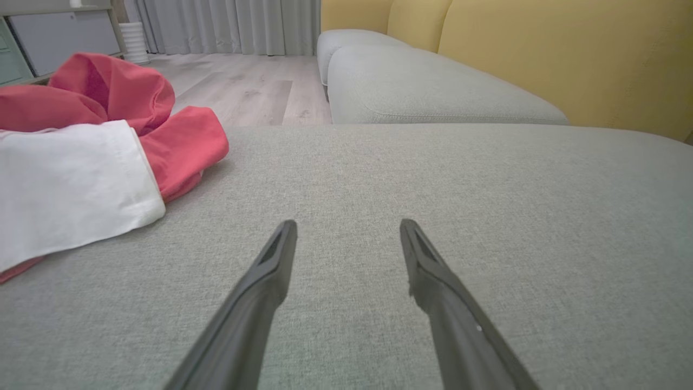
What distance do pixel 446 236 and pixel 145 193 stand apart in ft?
0.761

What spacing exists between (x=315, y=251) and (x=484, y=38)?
1304 mm

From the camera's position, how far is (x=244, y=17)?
3.042 m

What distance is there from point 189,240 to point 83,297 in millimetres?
67

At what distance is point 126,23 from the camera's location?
2.286 m

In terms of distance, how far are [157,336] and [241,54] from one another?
3806mm

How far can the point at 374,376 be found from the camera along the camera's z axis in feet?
0.431

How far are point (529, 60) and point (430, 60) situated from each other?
33.2 centimetres

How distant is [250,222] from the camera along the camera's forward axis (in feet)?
0.680

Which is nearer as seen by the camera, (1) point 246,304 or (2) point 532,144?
(1) point 246,304

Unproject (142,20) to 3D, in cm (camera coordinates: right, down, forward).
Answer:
(-236.2, -216.0, 291.3)

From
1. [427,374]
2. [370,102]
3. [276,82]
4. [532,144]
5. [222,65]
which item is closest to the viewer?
[427,374]

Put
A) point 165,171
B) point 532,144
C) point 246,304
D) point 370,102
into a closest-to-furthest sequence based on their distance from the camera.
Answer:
point 246,304, point 165,171, point 532,144, point 370,102

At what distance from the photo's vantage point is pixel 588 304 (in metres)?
0.164

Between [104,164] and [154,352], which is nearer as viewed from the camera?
[154,352]

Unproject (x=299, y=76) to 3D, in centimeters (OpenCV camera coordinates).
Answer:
(-42.4, -116.2, 233.7)

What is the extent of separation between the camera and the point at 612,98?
609 millimetres

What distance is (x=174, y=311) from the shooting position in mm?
150

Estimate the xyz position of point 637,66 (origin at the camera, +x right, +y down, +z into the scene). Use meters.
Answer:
(0.657, -0.318, 0.555)

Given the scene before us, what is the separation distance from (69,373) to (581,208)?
379 mm

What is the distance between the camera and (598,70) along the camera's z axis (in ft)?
2.060

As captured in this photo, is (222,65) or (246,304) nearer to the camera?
(246,304)

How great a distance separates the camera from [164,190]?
0.214 m
